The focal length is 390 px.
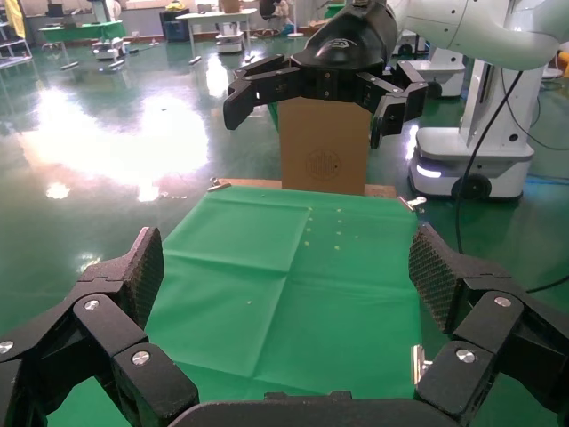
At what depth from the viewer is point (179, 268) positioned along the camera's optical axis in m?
0.850

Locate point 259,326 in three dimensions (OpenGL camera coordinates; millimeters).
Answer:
(-49, -213, -727)

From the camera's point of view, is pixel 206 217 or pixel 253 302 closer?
pixel 253 302

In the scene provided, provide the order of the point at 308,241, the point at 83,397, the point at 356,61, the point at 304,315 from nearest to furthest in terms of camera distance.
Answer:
1. the point at 356,61
2. the point at 83,397
3. the point at 304,315
4. the point at 308,241

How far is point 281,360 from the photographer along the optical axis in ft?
2.181

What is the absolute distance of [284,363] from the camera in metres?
0.661

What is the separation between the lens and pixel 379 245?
977 millimetres

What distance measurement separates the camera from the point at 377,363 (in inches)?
26.67

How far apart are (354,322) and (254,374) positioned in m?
0.226

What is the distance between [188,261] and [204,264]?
4.0 cm

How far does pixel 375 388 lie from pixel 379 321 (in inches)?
5.87

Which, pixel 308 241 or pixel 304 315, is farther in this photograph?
pixel 308 241

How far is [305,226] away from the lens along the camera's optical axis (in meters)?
1.026

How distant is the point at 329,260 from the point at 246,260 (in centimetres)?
19.3

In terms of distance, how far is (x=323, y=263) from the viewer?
89.9 cm

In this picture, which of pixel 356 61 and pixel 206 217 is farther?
pixel 206 217

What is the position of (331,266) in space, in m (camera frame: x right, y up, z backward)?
(0.105, -0.121, -0.893)

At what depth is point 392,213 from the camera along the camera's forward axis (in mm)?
1106

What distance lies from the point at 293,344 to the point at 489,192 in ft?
6.647

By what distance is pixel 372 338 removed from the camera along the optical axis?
2.377 feet

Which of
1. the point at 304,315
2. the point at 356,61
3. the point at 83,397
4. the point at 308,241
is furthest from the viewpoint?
the point at 308,241

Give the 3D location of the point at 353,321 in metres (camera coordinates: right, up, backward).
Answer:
(0.132, -0.209, -0.755)

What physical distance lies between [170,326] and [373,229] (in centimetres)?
57.6
